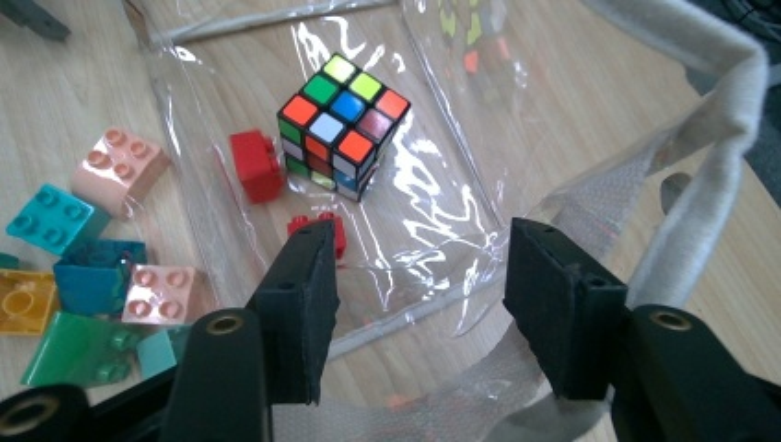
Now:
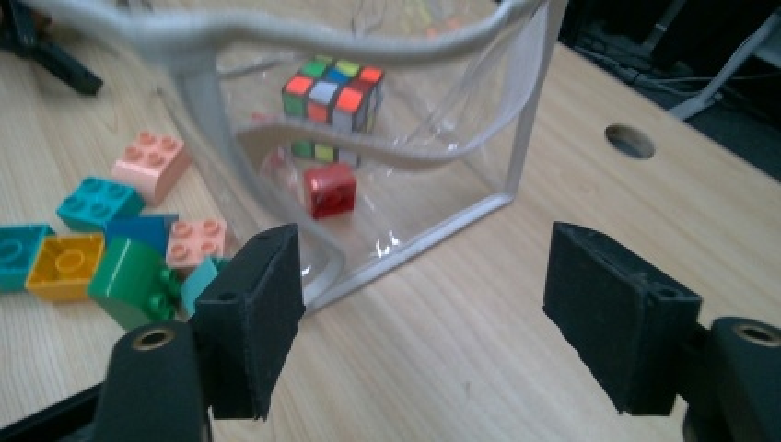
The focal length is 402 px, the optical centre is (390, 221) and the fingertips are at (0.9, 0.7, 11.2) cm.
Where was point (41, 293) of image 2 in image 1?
out of view
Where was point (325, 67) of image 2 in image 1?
[334, 91]
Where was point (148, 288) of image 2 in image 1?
[95, 360]
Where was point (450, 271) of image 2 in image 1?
[428, 351]
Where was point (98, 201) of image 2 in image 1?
[53, 224]
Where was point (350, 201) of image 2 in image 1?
[341, 253]
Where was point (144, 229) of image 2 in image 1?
[96, 282]
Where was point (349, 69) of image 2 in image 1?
[364, 96]
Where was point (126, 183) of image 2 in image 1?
[87, 198]
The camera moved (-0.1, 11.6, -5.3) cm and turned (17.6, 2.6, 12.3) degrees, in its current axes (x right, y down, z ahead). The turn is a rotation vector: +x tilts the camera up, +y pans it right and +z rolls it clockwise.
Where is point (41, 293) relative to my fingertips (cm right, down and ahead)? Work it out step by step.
Same point in image 1: out of view, so can't triangulate
Depth ~ 21.1 cm
Right of the camera ~ -18.5 cm
Down from the camera ~ 3.8 cm
From the fingertips = (right, down, depth) - fingertips = (-18.5, 3.8, 21.1) - (0.9, 0.7, 11.2) = (-19.4, 3.1, 9.9) cm
Would closing now pinch that exact spot? no
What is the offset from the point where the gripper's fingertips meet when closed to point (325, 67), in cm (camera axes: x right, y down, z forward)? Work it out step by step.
Same point in image 1: (334, 91)
Lens distortion: small
Without the rotation = (334, 91) rotated by (-17.6, -2.6, -12.3) degrees = (306, 233)
Shift in y = 233 - 67 = 166 px
Pixels from centre = 233 - 221 = 12 px
Depth = (focal length * move down - pixels from centre * move ahead) / shift = (402 * 11.6 - 12 * (-5.3)) / 166 = (4663.2 - (-63.6)) / 166 = 4726.8 / 166 = 28.5 cm
Right of the camera = (x - centre x) * depth / focal length = (325 - 390) * 28.5 / 402 = -4.6 cm
Down from the camera = (y - centre y) * depth / focal length = (67 - 221) * 28.5 / 402 = -10.9 cm
From the fingertips = (right, down, depth) - fingertips = (-4.6, -10.9, 28.5) - (0.9, 0.7, 11.2) = (-5.5, -11.6, 17.3) cm
Would closing now pinch that exact spot? no
